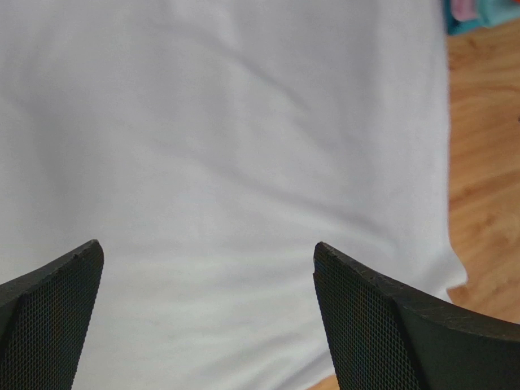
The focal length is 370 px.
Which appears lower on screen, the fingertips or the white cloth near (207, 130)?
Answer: the fingertips
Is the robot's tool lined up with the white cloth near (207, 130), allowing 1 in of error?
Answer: no
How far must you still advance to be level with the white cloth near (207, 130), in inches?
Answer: 6.3 in
